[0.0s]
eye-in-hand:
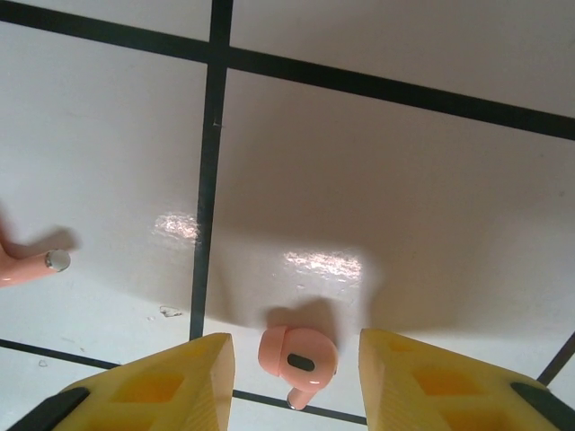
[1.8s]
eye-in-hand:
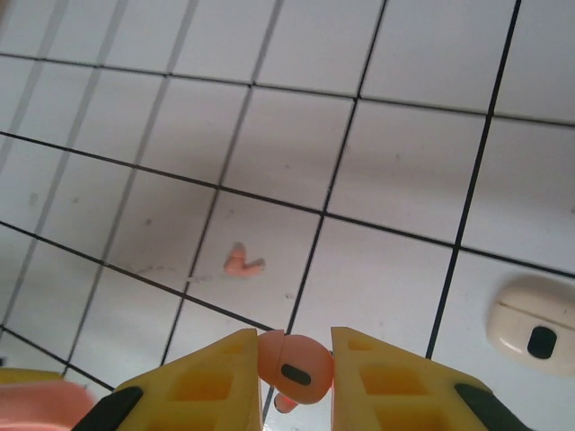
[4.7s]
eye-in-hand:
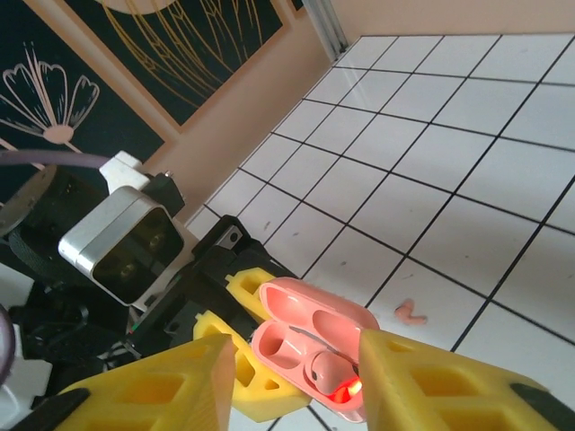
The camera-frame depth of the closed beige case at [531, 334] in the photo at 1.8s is 20.6 centimeters.
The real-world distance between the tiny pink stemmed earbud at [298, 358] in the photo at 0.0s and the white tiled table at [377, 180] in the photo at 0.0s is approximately 5.0 centimeters.
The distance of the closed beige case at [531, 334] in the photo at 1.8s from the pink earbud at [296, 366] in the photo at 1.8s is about 18.6 centimeters.
